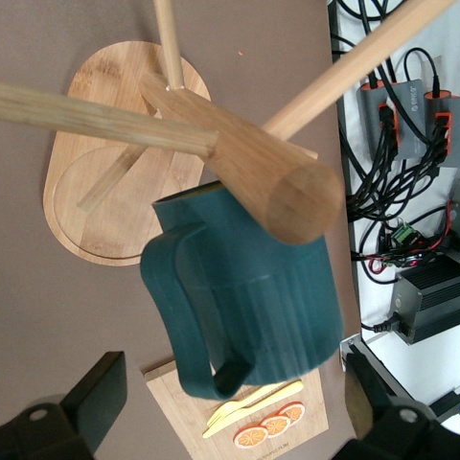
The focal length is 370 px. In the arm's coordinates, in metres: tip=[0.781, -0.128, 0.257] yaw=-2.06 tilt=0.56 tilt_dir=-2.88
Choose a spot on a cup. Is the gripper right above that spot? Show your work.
Cup: at (245, 307)
Going straight down, the gripper lands at: (234, 371)
Error right in the picture ≈ 0.010 m
Error up in the picture ≈ 0.027 m
Picture right, in the arm's axes = (cos(yaw), sin(yaw)) = (cos(-2.06), sin(-2.06)) = (-0.470, -0.883)
Picture up, in the arm's axes = (-sin(yaw), cos(yaw)) = (0.883, -0.470)
Move = error right · picture right + error up · picture up = 0.010 · (-0.470, -0.883) + 0.027 · (0.883, -0.470) = (0.019, -0.022) m
Goal = tip + move = (0.781, -0.128) + (0.019, -0.022) = (0.800, -0.150) m
Length of the move = √(0.019² + (-0.022)²) = 0.029 m
Lined up (within 0.02 m)? 0.029 ≥ 0.02, so no
